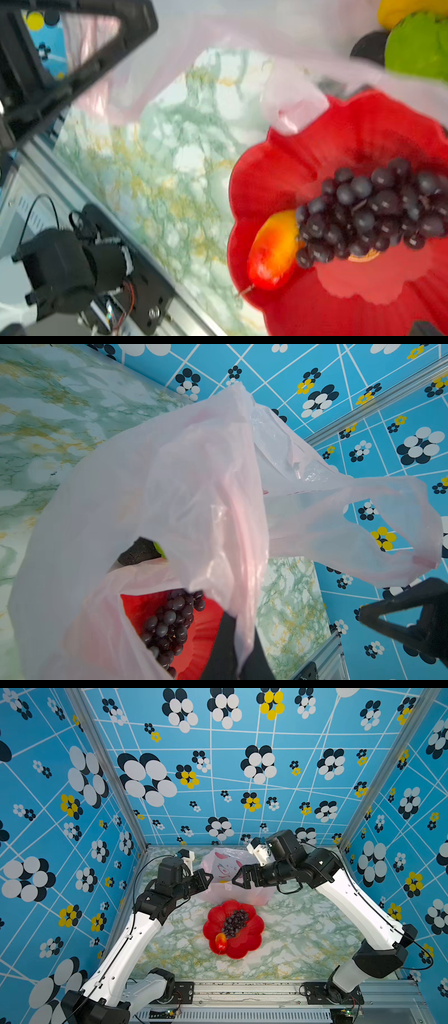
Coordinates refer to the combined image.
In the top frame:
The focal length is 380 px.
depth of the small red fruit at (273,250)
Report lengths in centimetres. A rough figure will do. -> 38 centimetres
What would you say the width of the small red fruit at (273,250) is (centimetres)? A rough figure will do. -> 4 centimetres
